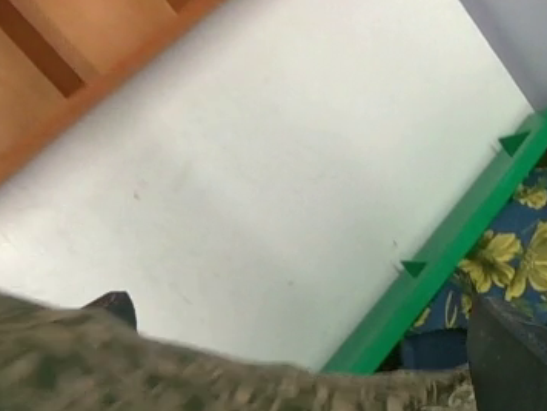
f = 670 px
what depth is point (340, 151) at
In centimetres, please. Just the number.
43.4
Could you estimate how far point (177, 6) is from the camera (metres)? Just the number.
0.388
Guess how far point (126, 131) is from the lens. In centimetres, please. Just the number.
38.1
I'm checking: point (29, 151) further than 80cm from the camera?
no
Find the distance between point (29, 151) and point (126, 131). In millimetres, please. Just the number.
70
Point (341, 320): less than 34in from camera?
yes
